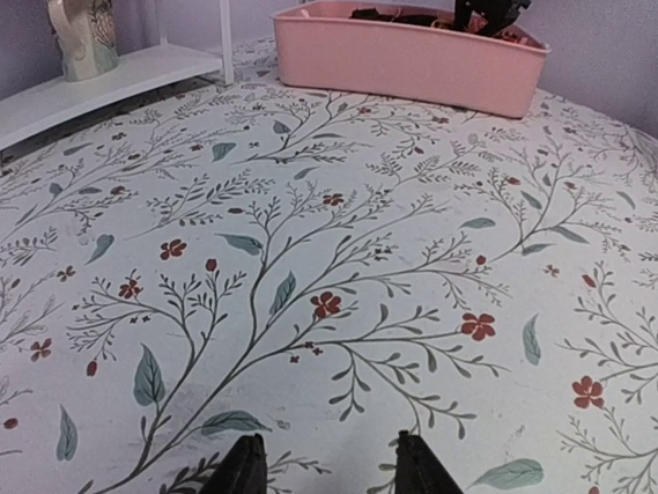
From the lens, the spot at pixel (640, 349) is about 6.3 in away.
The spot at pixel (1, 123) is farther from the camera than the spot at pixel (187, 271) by 4.4 in.
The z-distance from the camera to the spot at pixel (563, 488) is 4.4 in.
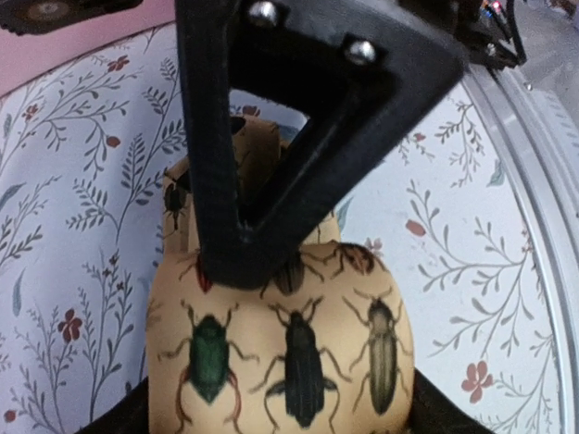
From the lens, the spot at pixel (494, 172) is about 6.5 in away.
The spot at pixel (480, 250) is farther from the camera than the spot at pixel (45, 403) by 1.9 in.
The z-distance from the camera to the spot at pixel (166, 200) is 5.4 in.
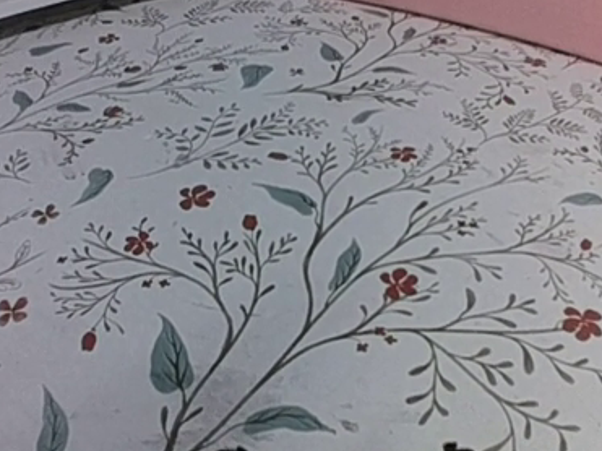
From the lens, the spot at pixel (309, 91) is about 12.5 in away.
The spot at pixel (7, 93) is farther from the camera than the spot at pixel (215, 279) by 4.1 in.
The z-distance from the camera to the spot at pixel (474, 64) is 14.2 in.
